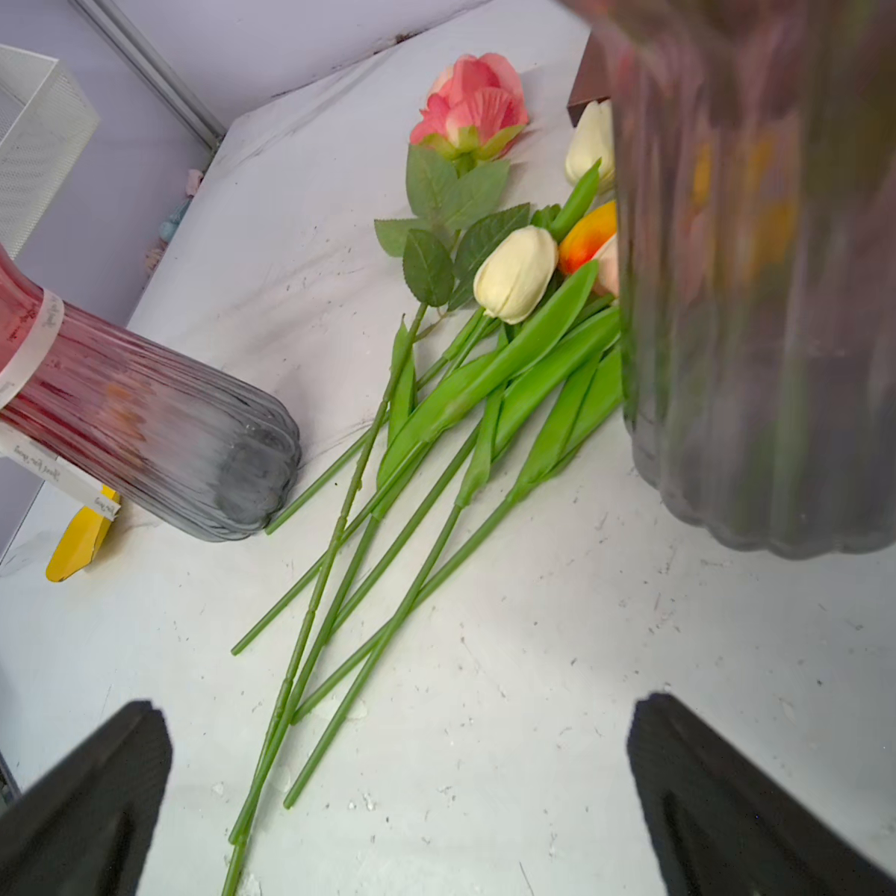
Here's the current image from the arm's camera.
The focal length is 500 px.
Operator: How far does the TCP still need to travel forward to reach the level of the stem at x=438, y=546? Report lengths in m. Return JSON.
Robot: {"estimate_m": 0.145}
